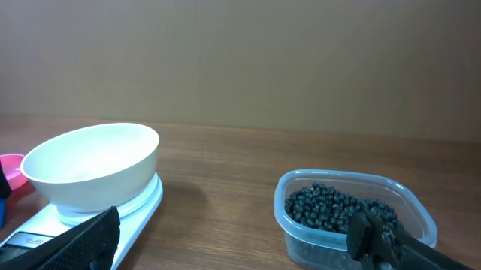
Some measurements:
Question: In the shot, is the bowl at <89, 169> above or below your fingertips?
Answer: above

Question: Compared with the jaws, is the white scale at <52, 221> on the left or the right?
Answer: left

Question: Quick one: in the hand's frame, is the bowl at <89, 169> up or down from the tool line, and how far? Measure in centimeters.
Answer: down by 14.0 centimeters

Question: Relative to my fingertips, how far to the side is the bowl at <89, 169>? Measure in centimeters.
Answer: left by 24.0 centimeters

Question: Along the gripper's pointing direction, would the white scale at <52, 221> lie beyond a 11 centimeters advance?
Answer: yes

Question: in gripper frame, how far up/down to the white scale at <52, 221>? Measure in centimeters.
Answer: down by 16.4 centimeters

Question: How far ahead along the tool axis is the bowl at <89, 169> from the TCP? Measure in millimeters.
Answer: 255 millimeters

